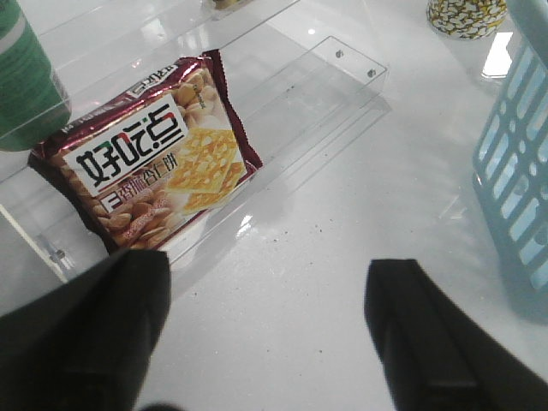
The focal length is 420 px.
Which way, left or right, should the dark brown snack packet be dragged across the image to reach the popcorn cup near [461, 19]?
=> Right.
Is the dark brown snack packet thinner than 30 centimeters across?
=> Yes.
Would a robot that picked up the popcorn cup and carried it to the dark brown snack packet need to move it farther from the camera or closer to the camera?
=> Closer.
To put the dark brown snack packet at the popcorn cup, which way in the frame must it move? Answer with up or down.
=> Up.
